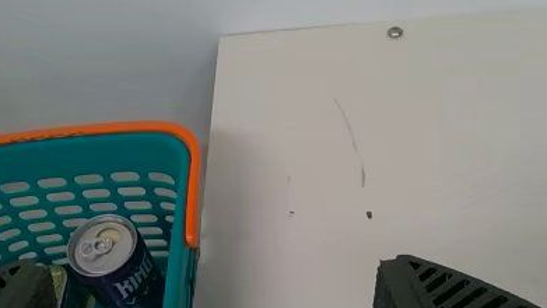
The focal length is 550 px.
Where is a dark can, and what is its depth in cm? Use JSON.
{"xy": [109, 259], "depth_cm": 40.4}
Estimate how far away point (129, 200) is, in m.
0.493
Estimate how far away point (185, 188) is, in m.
0.366
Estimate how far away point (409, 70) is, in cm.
48.3
